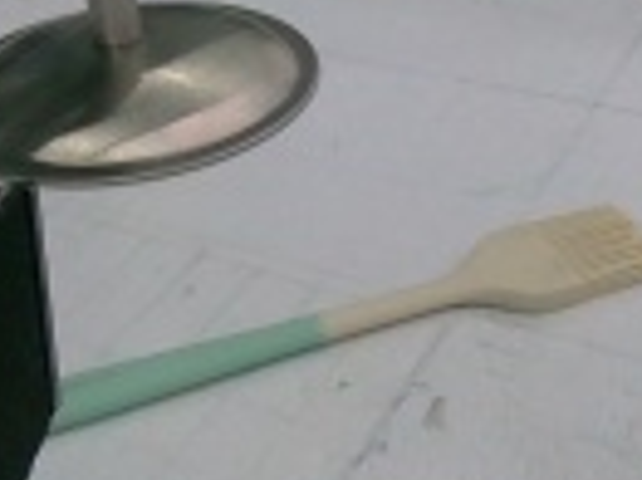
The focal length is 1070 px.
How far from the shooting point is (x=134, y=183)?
0.352m

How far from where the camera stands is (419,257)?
311 mm

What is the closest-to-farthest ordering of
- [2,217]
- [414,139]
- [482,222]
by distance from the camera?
[2,217]
[482,222]
[414,139]

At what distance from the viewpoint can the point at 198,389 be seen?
0.890ft

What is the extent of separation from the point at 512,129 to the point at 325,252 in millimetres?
93

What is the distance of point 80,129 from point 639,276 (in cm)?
19.4

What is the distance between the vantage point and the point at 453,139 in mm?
363

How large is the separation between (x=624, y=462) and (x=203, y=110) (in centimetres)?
19.8

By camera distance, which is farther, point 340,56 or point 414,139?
point 340,56

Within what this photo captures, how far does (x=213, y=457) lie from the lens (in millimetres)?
252

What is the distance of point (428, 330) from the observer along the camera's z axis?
0.284 metres

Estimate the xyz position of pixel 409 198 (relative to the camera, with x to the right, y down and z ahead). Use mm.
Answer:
(28, -13, 336)

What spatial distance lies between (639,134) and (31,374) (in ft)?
0.985

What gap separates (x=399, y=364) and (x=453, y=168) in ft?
0.316

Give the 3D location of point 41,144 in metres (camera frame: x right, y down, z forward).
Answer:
(-0.096, -0.033, 0.366)

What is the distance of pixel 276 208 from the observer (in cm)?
33.6

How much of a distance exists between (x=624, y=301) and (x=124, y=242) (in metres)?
0.147

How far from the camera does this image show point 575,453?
246mm

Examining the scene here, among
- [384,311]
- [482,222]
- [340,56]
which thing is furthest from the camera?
[340,56]

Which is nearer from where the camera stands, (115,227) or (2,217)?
(2,217)

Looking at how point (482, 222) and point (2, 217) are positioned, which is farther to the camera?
point (482, 222)

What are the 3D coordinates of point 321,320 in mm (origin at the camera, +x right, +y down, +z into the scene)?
(0, 21, 287)

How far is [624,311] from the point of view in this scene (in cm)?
28.5
